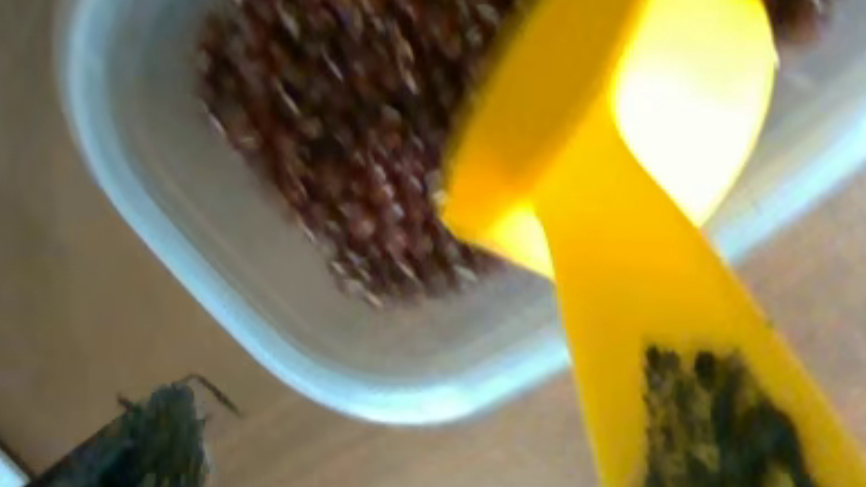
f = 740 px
With respect to the gripper tips, the lateral displacement of the yellow scoop at 648,91 is 3.4cm right.
From the wrist cam's viewpoint, getting the tool on the yellow scoop at 648,91 means going up.
The forward offset of the yellow scoop at 648,91 from the gripper's fingertips along the approach axis is 3.1cm.
